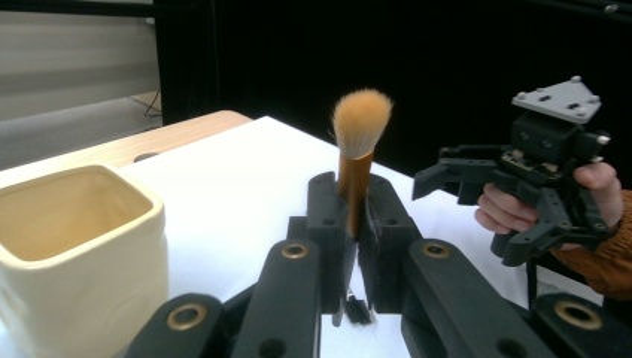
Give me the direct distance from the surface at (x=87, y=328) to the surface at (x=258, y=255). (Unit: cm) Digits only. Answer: 16.8
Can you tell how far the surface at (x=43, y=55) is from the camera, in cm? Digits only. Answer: 120.0
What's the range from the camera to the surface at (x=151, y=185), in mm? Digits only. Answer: 393
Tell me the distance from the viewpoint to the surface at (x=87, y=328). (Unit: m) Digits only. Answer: 0.187
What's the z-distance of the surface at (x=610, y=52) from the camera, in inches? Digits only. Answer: 32.1
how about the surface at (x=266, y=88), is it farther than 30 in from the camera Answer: yes
